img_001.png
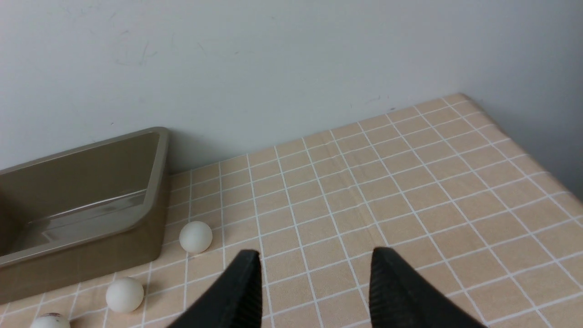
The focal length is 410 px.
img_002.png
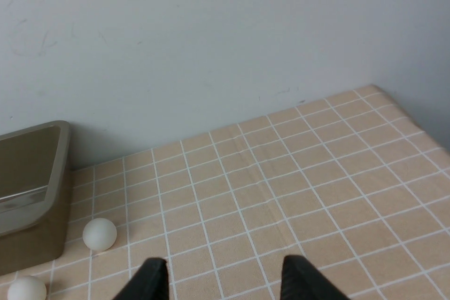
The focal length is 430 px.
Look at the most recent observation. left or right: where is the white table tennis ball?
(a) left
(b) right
(a) left
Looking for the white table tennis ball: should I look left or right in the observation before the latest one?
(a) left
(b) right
(a) left
